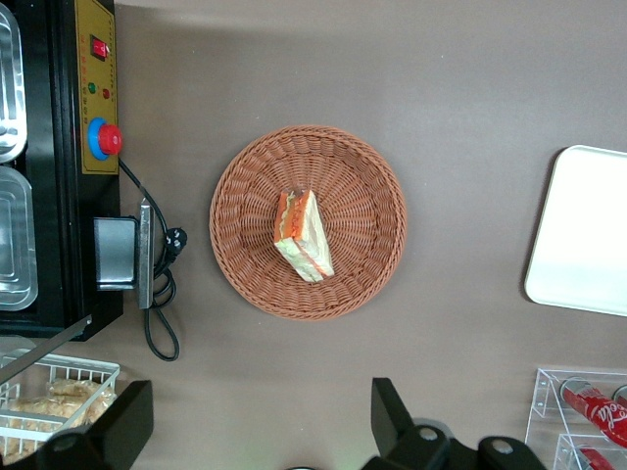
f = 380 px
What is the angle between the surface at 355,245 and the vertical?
86°

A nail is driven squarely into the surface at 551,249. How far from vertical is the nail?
1°

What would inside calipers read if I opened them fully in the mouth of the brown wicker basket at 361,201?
10.9 inches

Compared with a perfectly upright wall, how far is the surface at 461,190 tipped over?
90°

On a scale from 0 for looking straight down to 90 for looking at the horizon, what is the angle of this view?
7°

